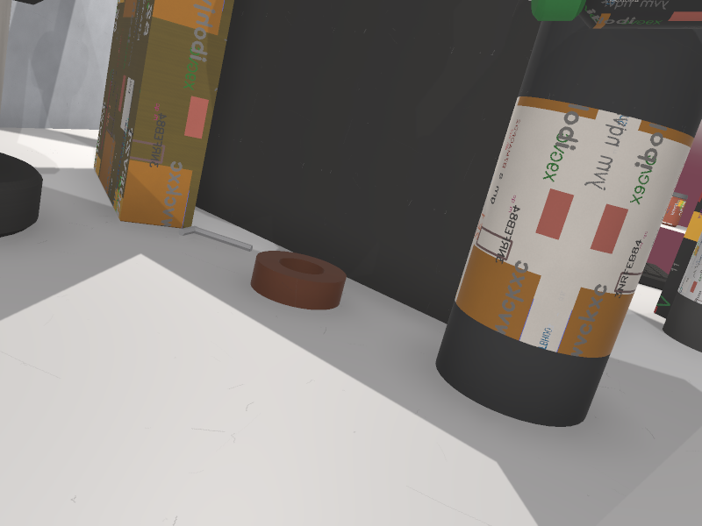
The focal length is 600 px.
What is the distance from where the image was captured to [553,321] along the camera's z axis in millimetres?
293

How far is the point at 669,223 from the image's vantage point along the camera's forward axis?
194.7 cm

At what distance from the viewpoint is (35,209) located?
1.308 ft

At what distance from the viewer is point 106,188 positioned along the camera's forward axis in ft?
1.794

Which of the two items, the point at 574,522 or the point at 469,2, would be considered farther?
the point at 469,2

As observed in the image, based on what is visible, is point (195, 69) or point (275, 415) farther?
point (195, 69)

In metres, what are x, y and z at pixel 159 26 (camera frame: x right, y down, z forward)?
(-0.140, -0.172, 0.439)

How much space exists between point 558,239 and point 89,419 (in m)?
0.215

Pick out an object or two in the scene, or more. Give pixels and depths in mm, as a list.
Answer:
- hex key (215, 237): 487 mm

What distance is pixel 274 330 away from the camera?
1.110 ft

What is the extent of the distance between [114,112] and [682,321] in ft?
1.812

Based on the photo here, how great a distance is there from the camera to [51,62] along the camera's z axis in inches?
31.06

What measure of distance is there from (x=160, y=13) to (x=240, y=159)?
0.146 metres

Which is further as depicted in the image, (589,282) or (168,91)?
(168,91)

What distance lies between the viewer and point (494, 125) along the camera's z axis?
400mm

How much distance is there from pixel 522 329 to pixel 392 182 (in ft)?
0.612

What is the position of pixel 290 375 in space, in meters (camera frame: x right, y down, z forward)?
(-0.029, 0.054, 0.290)

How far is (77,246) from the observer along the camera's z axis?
391 millimetres
